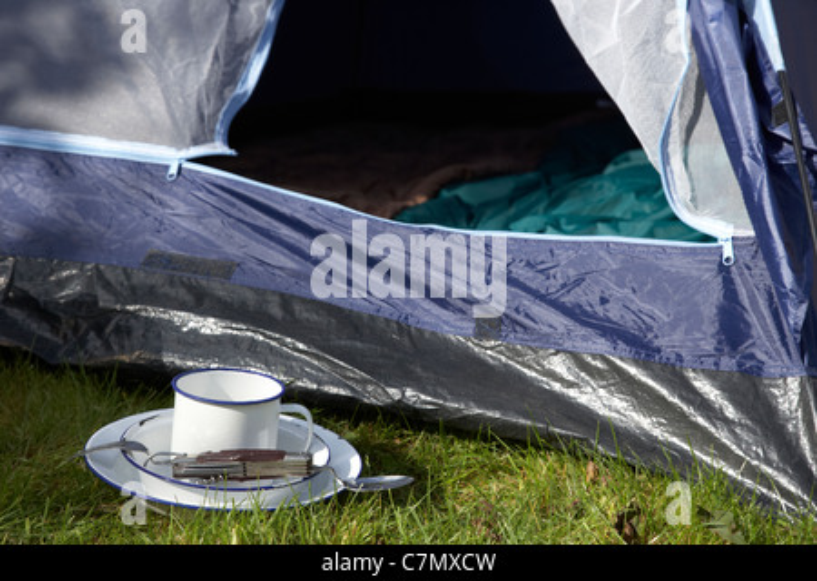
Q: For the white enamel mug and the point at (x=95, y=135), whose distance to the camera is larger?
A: The point at (x=95, y=135)
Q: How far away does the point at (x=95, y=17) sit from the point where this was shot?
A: 1.62 meters
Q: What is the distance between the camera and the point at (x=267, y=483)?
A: 1.23 meters
